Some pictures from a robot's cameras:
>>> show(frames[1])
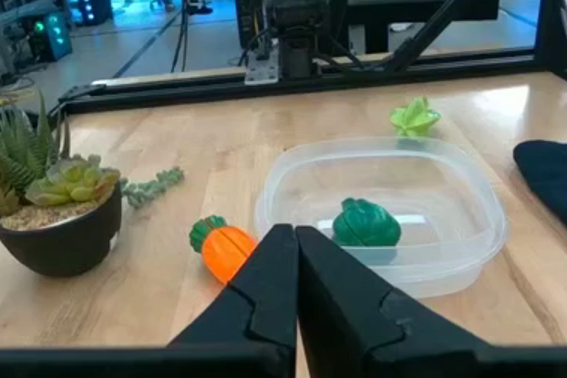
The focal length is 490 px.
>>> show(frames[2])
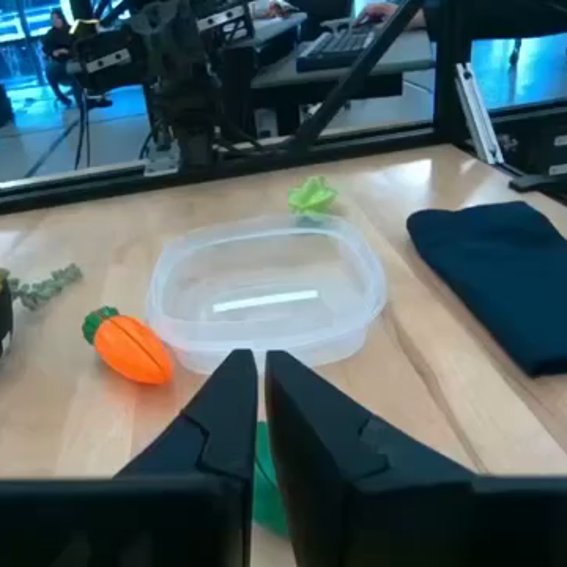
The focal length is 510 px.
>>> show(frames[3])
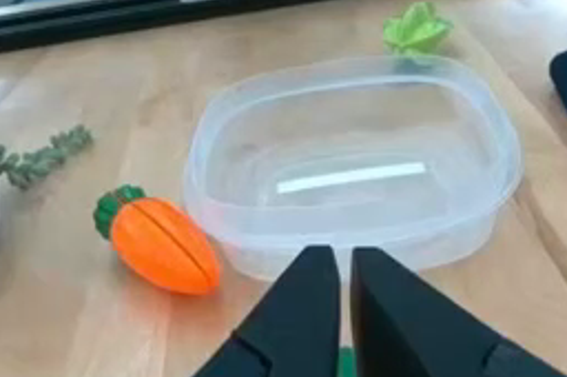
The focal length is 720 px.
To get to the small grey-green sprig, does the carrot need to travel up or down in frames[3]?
up
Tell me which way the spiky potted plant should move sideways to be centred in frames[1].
right
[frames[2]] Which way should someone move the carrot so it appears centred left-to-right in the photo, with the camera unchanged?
right
